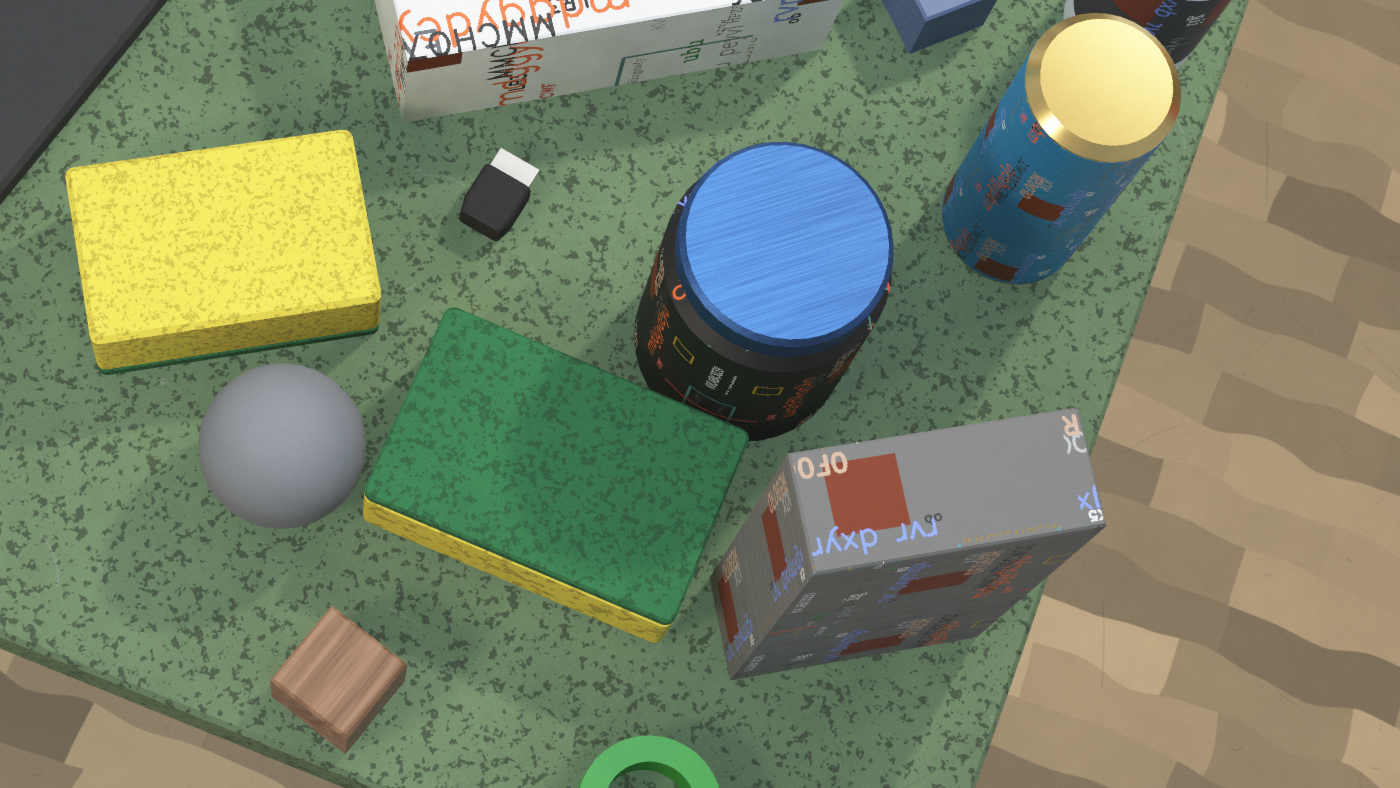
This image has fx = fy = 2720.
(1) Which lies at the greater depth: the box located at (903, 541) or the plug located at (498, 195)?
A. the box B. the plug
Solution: B
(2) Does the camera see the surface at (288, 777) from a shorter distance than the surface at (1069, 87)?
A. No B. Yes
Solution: A
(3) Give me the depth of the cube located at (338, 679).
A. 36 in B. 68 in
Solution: A
